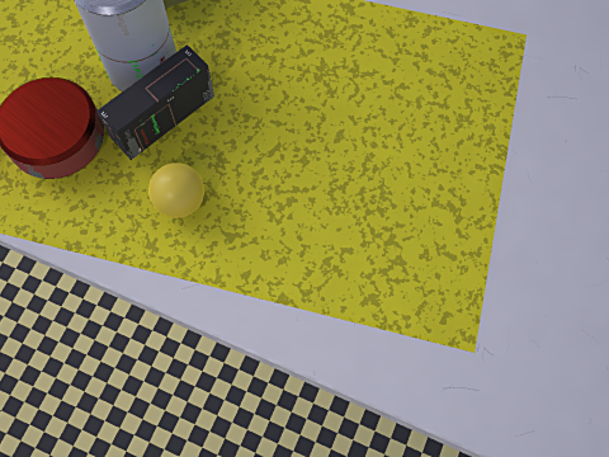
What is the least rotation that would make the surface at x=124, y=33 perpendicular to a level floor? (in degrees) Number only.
0

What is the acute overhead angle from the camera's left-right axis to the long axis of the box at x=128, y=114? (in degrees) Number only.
43

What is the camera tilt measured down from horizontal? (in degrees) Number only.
69

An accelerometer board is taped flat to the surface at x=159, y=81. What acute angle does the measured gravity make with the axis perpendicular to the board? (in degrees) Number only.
0

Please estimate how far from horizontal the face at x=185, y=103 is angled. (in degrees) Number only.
90

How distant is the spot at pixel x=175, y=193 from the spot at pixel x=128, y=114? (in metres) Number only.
0.08

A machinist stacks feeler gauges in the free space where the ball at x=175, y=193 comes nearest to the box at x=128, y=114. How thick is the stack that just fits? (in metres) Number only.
0.04

